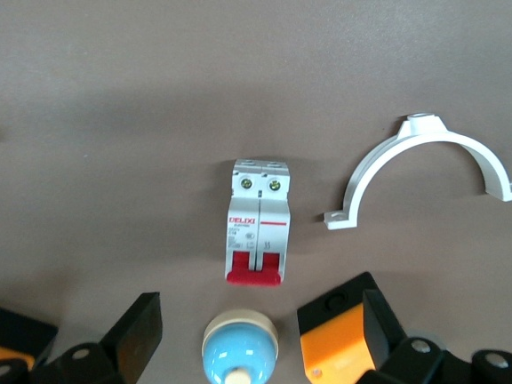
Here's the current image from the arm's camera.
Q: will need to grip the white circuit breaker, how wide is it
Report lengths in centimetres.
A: About 3.5 centimeters.
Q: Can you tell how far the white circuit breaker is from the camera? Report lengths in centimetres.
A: Somewhere near 19.4 centimeters.
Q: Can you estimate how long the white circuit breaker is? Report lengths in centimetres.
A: I'd put the white circuit breaker at 8.1 centimeters.
